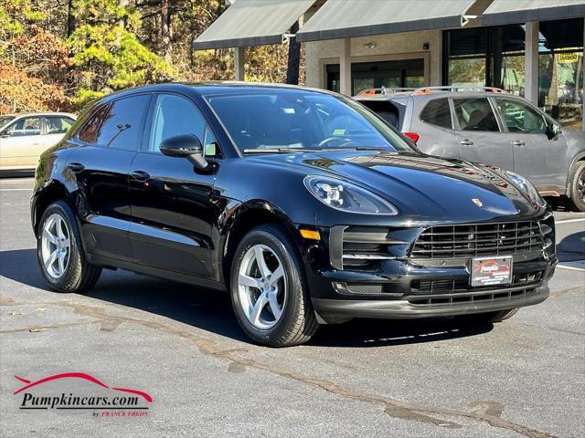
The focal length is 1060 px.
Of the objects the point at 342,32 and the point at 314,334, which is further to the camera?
the point at 342,32

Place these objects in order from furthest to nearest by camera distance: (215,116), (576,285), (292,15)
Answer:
(292,15) > (576,285) > (215,116)

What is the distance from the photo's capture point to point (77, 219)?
854 cm

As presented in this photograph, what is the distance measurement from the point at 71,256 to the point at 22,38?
3171cm

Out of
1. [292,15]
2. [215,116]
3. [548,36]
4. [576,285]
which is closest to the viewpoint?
[215,116]

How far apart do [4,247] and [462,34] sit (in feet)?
53.8

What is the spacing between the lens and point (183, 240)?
7293 millimetres

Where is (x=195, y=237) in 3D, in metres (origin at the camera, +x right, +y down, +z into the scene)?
(-0.66, 0.13, 7.20)

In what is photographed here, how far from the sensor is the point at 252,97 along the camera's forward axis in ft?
25.0

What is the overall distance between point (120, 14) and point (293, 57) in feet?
25.9

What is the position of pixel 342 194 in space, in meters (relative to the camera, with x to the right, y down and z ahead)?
(0.30, -0.15, 6.38)

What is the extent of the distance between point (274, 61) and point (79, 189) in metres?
45.1

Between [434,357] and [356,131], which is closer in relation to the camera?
[434,357]

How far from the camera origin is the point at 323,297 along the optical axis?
6.27 metres

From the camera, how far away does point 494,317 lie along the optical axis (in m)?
7.41

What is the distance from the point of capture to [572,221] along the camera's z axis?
1430cm

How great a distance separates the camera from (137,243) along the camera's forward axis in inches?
307

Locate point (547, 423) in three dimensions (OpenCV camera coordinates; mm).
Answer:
(1220, 980, 5066)

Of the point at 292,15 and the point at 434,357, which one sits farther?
the point at 292,15

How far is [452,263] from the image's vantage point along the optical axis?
6.28 metres

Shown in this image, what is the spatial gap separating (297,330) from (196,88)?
2.15m

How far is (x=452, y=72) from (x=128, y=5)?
1645 cm

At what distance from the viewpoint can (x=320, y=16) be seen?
2564cm
